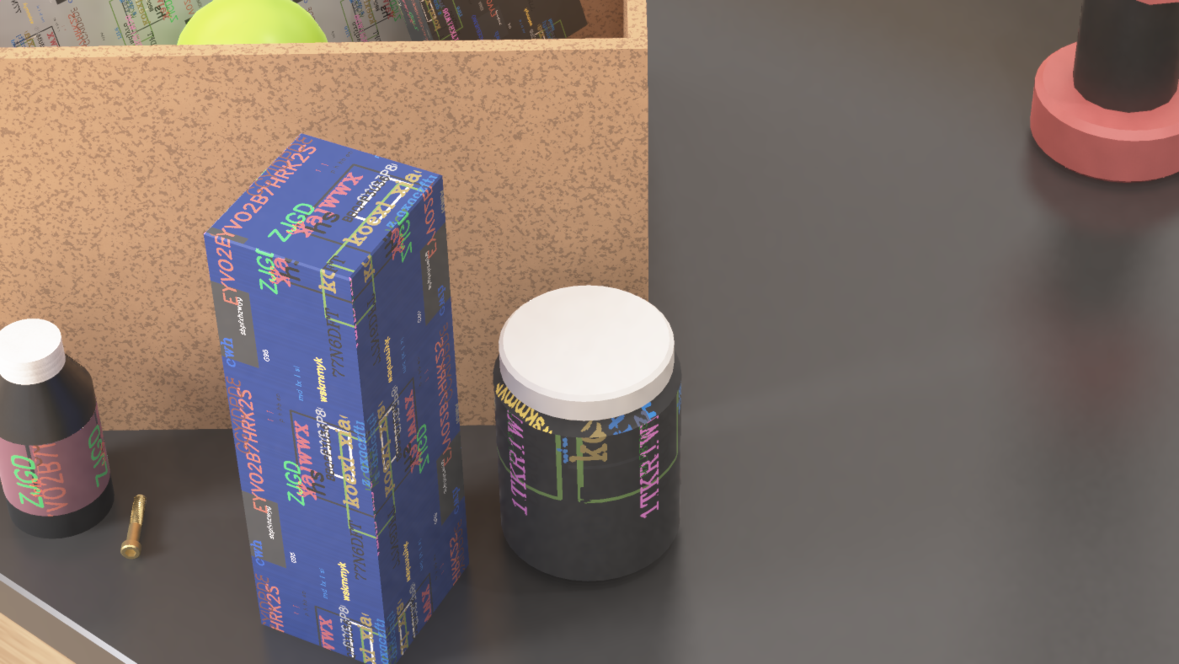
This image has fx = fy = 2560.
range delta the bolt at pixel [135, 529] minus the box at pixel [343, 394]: 6 inches.
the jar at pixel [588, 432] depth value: 43 inches.
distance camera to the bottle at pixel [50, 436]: 45 inches.
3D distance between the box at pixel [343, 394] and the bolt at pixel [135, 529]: 8 inches.
